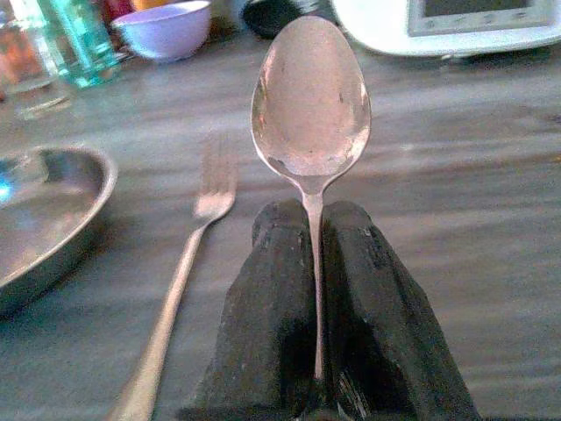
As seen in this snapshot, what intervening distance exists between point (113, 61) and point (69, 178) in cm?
34.0

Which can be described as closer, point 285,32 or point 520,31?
point 285,32

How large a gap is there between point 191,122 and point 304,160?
0.724ft

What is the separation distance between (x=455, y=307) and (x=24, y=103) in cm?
45.9

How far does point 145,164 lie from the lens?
254 mm

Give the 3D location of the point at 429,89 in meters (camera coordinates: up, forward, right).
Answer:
(0.099, 0.304, 0.128)

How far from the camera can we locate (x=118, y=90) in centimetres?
42.4

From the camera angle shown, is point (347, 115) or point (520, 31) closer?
point (347, 115)

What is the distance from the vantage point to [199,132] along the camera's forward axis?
11.42 inches

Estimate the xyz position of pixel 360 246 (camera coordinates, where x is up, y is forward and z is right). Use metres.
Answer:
(-0.009, 0.071, 0.016)

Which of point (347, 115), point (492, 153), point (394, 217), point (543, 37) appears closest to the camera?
point (347, 115)

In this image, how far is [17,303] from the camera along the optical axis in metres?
0.159

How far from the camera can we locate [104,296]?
0.159m

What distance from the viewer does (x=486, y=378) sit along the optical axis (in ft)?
0.368

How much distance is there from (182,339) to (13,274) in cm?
8.2

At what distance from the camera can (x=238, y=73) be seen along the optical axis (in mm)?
413

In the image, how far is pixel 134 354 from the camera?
13.3 centimetres

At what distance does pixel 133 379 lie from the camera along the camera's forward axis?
12.5 centimetres

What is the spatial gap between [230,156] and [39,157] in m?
0.118

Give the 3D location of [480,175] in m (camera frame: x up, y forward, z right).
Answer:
(0.016, 0.197, 0.112)

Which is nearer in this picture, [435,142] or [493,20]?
[435,142]

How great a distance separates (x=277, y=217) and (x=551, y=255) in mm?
130

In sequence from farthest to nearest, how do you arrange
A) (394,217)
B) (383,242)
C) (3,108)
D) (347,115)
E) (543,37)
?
(3,108)
(543,37)
(394,217)
(347,115)
(383,242)
